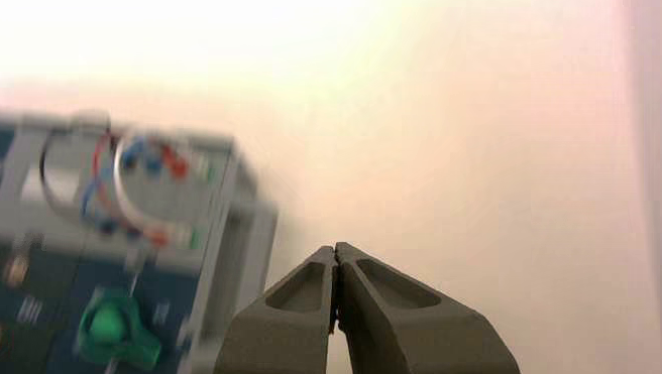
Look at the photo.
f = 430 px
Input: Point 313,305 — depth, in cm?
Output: 9.2 centimeters
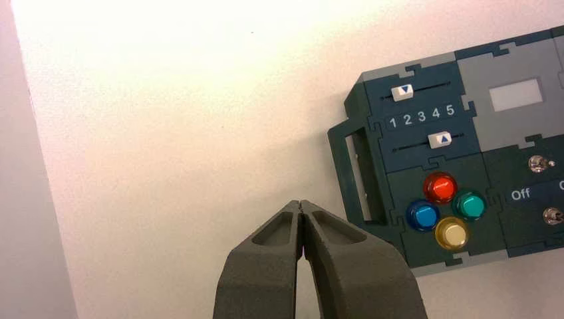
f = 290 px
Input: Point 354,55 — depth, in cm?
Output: 38.8 centimeters
